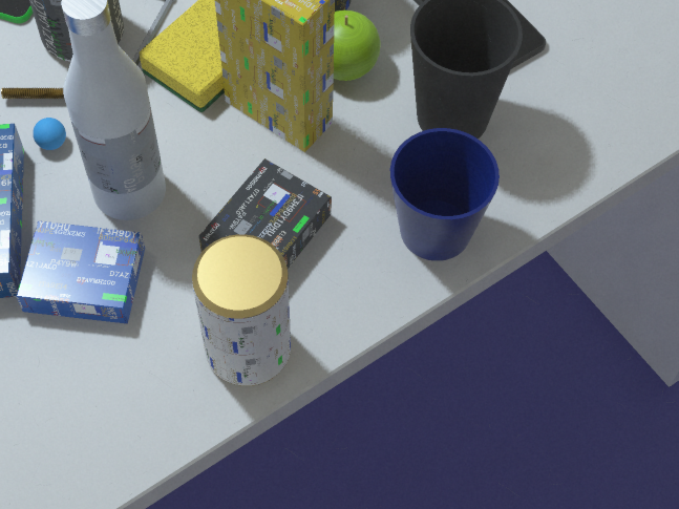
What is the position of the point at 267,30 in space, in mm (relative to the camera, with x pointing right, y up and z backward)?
(-55, 170, -953)

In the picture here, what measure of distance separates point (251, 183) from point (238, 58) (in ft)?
0.334

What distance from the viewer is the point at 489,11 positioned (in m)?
1.010

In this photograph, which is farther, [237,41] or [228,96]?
[228,96]

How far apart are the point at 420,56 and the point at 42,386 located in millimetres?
384

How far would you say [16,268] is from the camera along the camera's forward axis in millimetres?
981

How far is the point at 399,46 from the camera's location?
1.117m

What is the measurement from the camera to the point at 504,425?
1.797m

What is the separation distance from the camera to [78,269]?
0.970 meters

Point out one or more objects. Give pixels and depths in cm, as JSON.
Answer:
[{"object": "box", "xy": [279, 59], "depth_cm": 97.2}, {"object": "hex key", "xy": [157, 19], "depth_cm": 112.1}, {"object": "ball", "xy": [49, 133], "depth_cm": 103.5}]

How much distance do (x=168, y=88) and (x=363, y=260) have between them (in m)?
0.237

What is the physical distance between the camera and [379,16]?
113.4 centimetres

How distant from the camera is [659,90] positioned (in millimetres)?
1098

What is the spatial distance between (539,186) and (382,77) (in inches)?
6.79

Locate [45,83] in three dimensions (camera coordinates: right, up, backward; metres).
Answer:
(-0.255, 0.149, -1.091)

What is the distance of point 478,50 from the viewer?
1048mm
